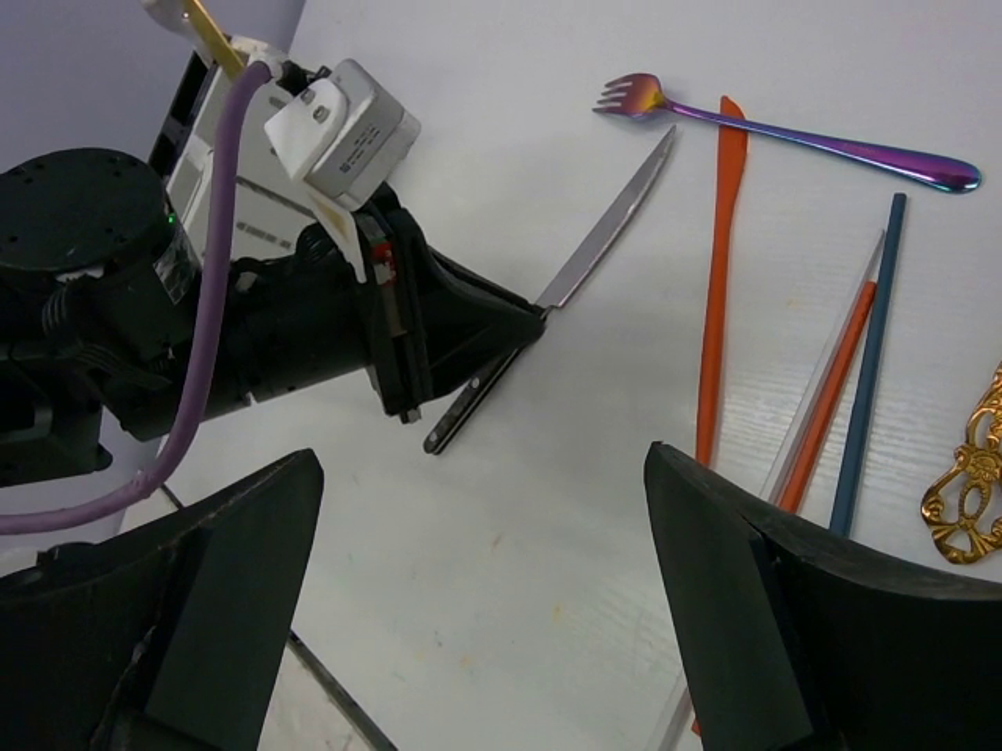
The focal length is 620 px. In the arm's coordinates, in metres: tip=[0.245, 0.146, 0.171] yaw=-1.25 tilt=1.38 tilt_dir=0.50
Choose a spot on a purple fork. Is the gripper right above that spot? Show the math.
Purple fork: at (634, 94)
Where the gripper would land: (746, 537)
Gap right in the picture ≈ -0.007 m
Gap up in the picture ≈ 0.228 m
Picture right, in the arm's axes = (cos(yaw), sin(yaw)) = (cos(-1.25), sin(-1.25)) = (0.315, -0.949)
Picture up, in the arm's axes = (-sin(yaw), cos(yaw)) = (0.949, 0.315)
Move = gap right × picture right + gap up × picture up = -0.007 × (0.315, -0.949) + 0.228 × (0.949, 0.315) = (0.214, 0.078) m
Target = tip + move = (0.245, 0.146) + (0.214, 0.078) = (0.459, 0.224) m
Distance to move = √(0.214² + 0.078²) = 0.228 m
Lined up (within 0.02 m)? 0.228 ≥ 0.02, so no
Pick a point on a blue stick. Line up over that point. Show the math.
Blue stick: at (854, 454)
Where the gripper would land: (746, 537)
Gap right in the picture ≈ 0.046 m
Gap up in the picture ≈ 0.022 m
Picture right, in the arm's axes = (cos(yaw), sin(yaw)) = (cos(-1.25), sin(-1.25)) = (0.315, -0.949)
Picture up, in the arm's axes = (-sin(yaw), cos(yaw)) = (0.949, 0.315)
Move = gap right × picture right + gap up × picture up = 0.046 × (0.315, -0.949) + 0.022 × (0.949, 0.315) = (0.035, -0.037) m
Target = tip + move = (0.245, 0.146) + (0.035, -0.037) = (0.280, 0.109) m
Distance to move = √(0.035² + (-0.037)²) = 0.051 m
Lined up before the move (within 0.02 m)? 0.051 ≥ 0.02, so no
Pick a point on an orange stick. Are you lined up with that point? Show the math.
Orange stick: at (731, 141)
Where the gripper would land: (746, 537)
Gap right in the picture ≈ 0.031 m, ignoring height (the point only appears left of the landing spot because of the viewpoint)
Gap up in the picture ≈ 0.180 m
Picture right, in the arm's axes = (cos(yaw), sin(yaw)) = (cos(-1.25), sin(-1.25)) = (0.315, -0.949)
Picture up, in the arm's axes = (-sin(yaw), cos(yaw)) = (0.949, 0.315)
Move = gap right × picture right + gap up × picture up = 0.031 × (0.315, -0.949) + 0.180 × (0.949, 0.315) = (0.181, 0.027) m
Target = tip + move = (0.245, 0.146) + (0.181, 0.027) = (0.426, 0.173) m
Distance to move = √(0.181² + 0.027²) = 0.183 m
Lined up (within 0.02 m)? 0.183 ≥ 0.02, so no
